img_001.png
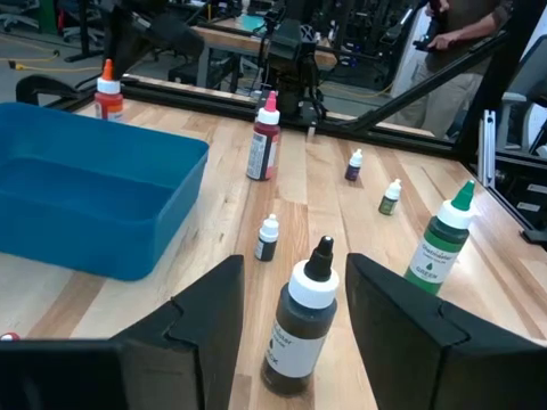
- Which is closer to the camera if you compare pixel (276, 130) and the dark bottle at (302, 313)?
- The dark bottle at (302, 313).
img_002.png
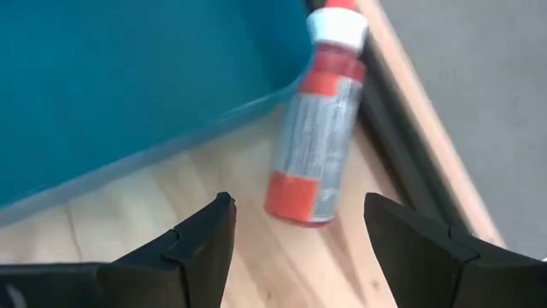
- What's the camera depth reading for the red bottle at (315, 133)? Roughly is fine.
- I'd say 5 in.
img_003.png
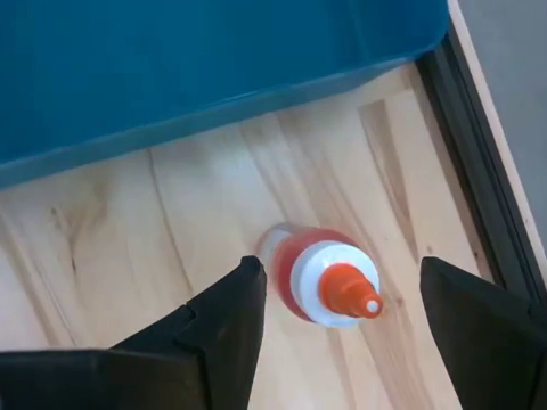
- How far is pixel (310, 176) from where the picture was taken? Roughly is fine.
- The depth is 8 in.
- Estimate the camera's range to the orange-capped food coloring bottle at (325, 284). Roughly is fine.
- Somewhere near 4 in.
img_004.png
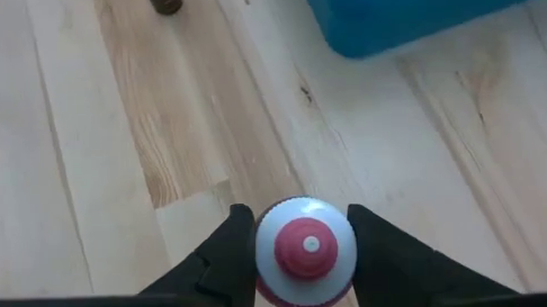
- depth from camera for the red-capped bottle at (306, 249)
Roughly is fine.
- Depth: 3 in.
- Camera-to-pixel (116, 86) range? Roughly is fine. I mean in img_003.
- It's 8 in away.
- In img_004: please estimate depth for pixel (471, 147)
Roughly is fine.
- I'd say 8 in.
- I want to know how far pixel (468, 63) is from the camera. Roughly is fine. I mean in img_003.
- Around 8 in.
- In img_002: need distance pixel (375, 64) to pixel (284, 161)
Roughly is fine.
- approx 3 in
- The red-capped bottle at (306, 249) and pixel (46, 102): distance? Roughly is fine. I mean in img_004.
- About 8 in apart.
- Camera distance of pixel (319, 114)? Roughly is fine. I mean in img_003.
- 8 in from the camera.
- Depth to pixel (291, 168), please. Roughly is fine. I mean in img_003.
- It's roughly 8 in from the lens.
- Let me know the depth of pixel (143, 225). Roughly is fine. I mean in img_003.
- Approximately 8 in.
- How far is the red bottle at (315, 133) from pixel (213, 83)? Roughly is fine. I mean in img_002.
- I'd say 3 in.
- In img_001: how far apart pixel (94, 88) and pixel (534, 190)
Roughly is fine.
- roughly 36 in
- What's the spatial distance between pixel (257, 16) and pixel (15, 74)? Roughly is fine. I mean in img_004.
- 6 in or so.
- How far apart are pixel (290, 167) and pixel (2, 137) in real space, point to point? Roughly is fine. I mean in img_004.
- 7 in
